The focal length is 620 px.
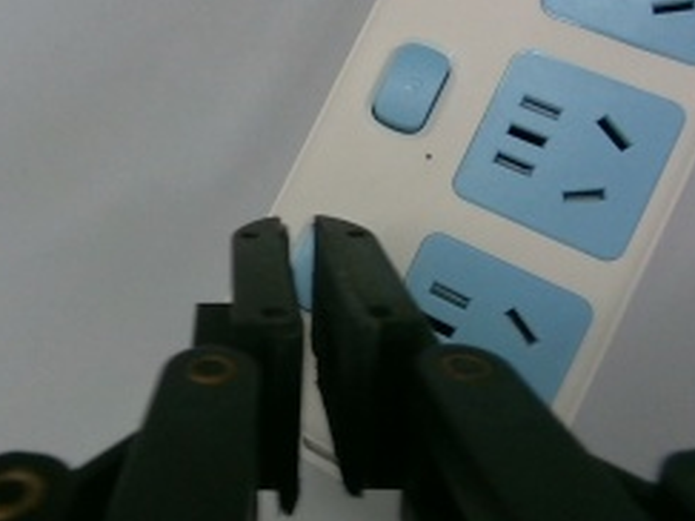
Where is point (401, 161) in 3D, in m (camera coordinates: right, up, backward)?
(0.011, 0.020, -0.130)

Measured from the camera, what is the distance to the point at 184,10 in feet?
0.55

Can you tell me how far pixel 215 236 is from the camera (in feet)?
0.53

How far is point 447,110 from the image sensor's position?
0.13 metres

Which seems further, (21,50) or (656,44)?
(21,50)

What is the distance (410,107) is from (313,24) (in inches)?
2.11

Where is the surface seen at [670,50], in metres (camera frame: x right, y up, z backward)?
(0.062, 0.041, -0.130)

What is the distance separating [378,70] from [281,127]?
0.131 ft

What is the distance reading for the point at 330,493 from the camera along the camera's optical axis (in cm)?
15.4

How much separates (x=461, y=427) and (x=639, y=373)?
4.14 inches

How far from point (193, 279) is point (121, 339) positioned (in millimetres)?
25

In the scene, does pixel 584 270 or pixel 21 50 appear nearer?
pixel 584 270

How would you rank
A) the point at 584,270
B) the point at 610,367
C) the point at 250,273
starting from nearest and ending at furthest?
the point at 250,273, the point at 584,270, the point at 610,367

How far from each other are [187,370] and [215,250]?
9.6 cm

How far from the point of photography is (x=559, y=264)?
12.7 centimetres

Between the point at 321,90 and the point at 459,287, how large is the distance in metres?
0.07

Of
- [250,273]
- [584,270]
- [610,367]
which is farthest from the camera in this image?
[610,367]

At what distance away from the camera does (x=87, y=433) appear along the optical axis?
158 millimetres

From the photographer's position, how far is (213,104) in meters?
0.17

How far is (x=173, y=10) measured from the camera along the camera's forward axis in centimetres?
16.9

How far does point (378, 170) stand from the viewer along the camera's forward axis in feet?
0.43

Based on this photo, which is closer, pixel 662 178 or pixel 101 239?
pixel 662 178

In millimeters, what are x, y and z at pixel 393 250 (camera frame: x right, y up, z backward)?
(9, 2, -129)
